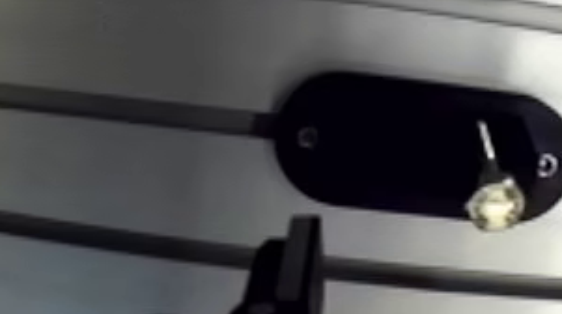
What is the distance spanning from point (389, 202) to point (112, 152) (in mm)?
101

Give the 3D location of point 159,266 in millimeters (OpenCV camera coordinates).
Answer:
(-46, 41, 267)

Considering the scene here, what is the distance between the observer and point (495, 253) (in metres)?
0.254

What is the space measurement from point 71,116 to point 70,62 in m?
0.020

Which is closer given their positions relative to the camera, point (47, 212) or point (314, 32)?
point (314, 32)

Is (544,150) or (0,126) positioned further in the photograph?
(0,126)

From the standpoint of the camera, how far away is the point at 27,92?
261 millimetres

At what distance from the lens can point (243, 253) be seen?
0.267 metres

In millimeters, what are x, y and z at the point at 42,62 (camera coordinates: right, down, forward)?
(-88, -34, 251)

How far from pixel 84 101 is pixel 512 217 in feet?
0.515

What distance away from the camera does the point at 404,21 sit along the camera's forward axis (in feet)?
0.779

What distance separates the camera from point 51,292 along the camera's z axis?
27.4cm

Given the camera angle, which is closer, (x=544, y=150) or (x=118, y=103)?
(x=544, y=150)

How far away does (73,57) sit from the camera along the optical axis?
0.250 metres

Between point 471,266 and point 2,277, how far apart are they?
185 millimetres

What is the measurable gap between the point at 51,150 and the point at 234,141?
0.231 ft

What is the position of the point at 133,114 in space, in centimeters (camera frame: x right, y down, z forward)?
(-5.4, -1.5, 25.9)

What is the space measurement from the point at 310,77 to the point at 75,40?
0.086 m

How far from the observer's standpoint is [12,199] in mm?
265

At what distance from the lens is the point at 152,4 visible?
24.3 centimetres

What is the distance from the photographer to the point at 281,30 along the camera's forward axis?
9.52 inches
